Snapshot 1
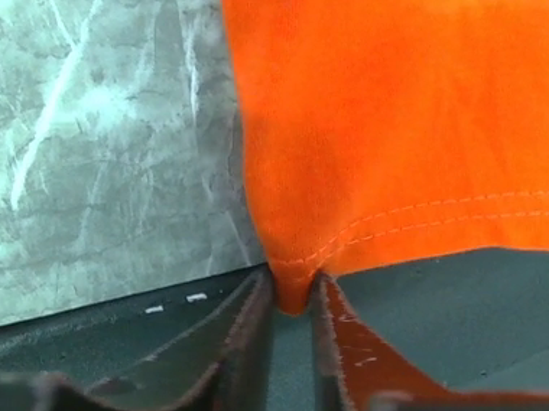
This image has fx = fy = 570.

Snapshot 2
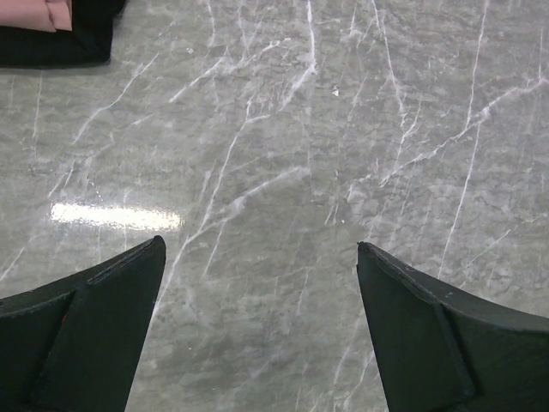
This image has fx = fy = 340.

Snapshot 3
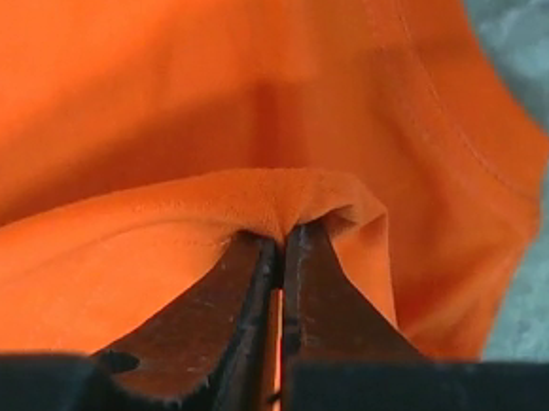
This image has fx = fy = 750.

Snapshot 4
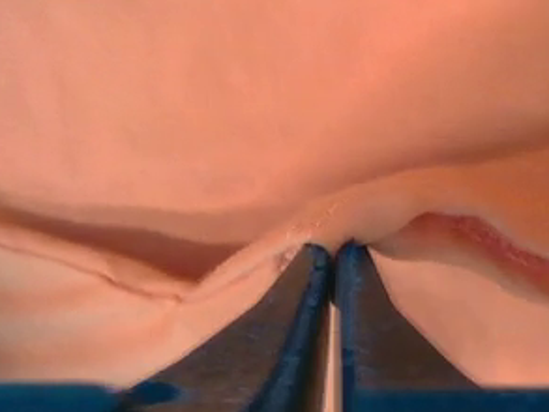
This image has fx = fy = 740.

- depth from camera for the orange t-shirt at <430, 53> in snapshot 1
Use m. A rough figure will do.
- around 0.13 m
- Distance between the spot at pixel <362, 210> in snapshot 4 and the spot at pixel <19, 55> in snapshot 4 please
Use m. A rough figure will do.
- around 0.11 m
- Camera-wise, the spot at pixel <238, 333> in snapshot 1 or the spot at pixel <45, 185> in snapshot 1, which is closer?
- the spot at pixel <238, 333> in snapshot 1
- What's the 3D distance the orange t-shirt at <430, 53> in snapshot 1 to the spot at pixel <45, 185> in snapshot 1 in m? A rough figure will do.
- around 0.09 m
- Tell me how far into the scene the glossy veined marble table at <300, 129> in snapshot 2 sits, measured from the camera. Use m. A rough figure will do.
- around 0.39 m
